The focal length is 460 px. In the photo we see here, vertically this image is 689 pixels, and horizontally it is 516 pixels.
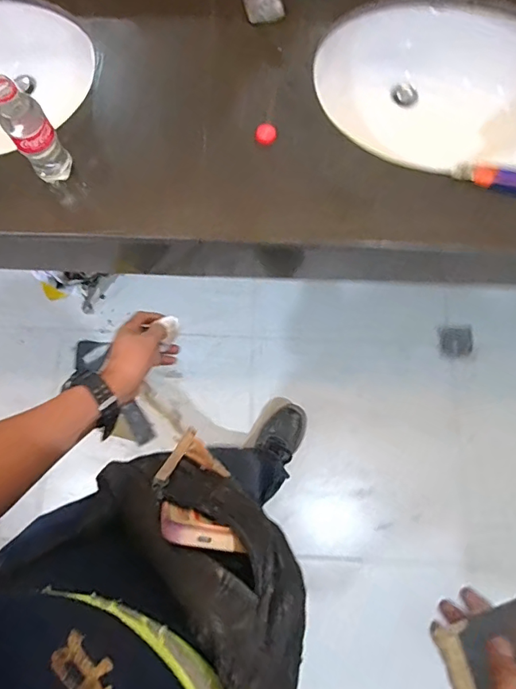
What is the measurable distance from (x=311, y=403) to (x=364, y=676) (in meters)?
0.70

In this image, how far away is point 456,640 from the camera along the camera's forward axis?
402 millimetres

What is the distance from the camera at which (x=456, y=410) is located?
1.46 metres

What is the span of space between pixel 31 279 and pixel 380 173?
1.17 m

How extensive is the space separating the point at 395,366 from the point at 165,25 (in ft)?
3.66

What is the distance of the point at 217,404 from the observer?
4.792ft

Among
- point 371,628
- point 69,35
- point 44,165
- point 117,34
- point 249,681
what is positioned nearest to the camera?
point 249,681

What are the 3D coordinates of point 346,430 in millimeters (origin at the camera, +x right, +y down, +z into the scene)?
(258, 249, 1474)

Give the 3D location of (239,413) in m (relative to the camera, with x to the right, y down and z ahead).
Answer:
(-0.065, 0.207, 1.467)

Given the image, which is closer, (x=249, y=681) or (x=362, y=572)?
(x=249, y=681)

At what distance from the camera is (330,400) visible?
148.0 centimetres

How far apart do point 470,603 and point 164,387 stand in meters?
1.12

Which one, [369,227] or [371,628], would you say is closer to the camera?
[369,227]

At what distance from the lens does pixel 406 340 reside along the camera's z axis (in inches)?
57.54

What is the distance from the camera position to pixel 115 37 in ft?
2.27

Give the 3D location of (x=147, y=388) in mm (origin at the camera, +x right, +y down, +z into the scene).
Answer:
(-347, 130, 1410)

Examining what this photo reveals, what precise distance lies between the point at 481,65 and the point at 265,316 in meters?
0.84

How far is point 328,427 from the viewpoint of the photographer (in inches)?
58.12

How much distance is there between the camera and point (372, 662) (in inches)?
53.70

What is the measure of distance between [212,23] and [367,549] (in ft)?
4.52

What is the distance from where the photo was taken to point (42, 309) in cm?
142.6

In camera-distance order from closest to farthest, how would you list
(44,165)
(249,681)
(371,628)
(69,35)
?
(249,681), (44,165), (69,35), (371,628)
